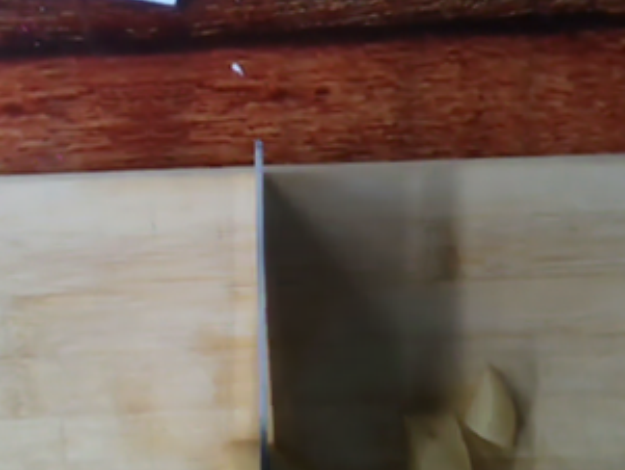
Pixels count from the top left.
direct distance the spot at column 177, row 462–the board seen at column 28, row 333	64 mm.
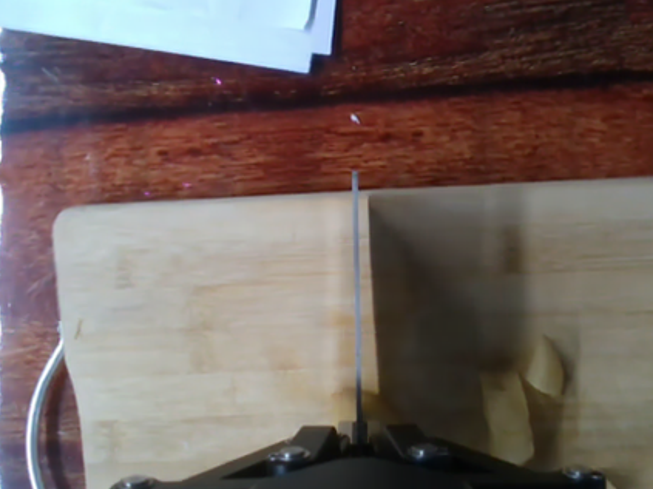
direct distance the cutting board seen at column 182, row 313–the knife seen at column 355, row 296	80 mm.
